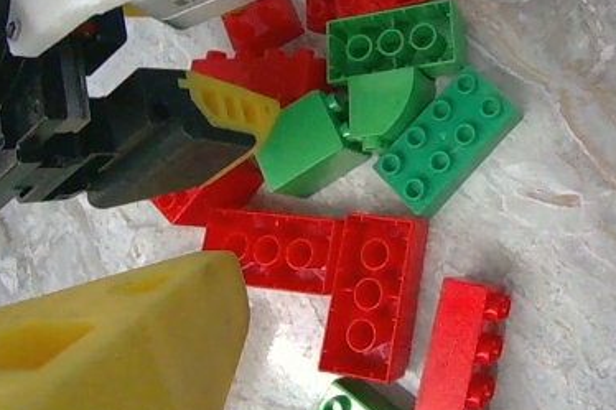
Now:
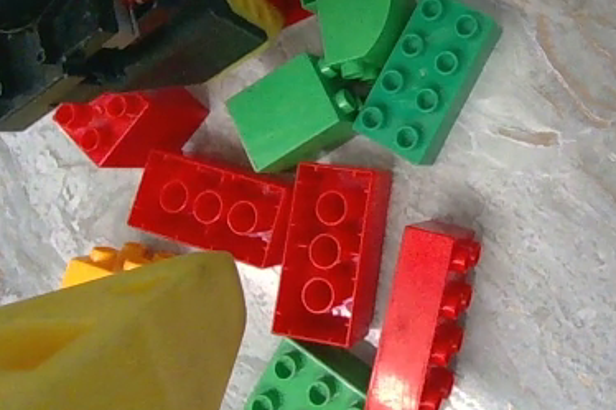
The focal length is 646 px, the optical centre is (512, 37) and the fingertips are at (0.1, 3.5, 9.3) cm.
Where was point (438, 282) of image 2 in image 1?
[473, 330]
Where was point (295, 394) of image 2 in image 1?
out of view
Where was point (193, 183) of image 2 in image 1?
[252, 231]
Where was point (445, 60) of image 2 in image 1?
[464, 131]
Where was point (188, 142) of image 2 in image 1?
[245, 199]
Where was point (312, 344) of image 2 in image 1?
[355, 383]
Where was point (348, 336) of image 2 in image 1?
[388, 374]
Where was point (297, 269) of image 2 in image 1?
[342, 310]
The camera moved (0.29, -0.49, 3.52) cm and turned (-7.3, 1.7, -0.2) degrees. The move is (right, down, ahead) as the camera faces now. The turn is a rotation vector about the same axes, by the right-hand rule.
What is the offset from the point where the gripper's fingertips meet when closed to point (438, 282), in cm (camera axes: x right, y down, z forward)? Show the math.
Same point in image 1: (473, 330)
Lens distortion: small
With the camera's turn undone = (473, 330) rotated by (7.3, -1.7, 0.2) degrees = (455, 236)
Parallax in y = 236 - 282 = -46 px
Pixels from centre = 236 - 37 = 199 px
Depth = (focal length * move down - pixels from centre * move ahead) / parallax = (646 * (-0.49) - 199 * 3.52) / (-46) = (-316.54 - 700.48) / (-46) = -1017.02 / (-46) = 22.1 cm
Right of the camera = (x - centre x) * depth / focal length = (438 - 512) * 22.1 / 646 = -2.5 cm
Down from the camera = (y - centre y) * depth / focal length = (282 - 37) * 22.1 / 646 = 8.4 cm
Offset = (right, down, depth) - fingertips = (-2.5, 8.4, 22.1) - (0.1, 3.5, 9.3) = (-2.6, 4.9, 12.8) cm
If I closed now, would that point be between the fingertips? no
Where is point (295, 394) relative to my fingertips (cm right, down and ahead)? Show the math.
Same point in image 1: out of view, so can't triangulate
Depth ≈ 23.4 cm
Right of the camera ≈ -8.0 cm
Down from the camera ≈ 13.1 cm
Offset = (right, down, depth) - fingertips = (-8.0, 13.1, 23.4) - (0.1, 3.5, 9.3) = (-8.1, 9.6, 14.1) cm
If I closed now, would that point be between the fingertips? no
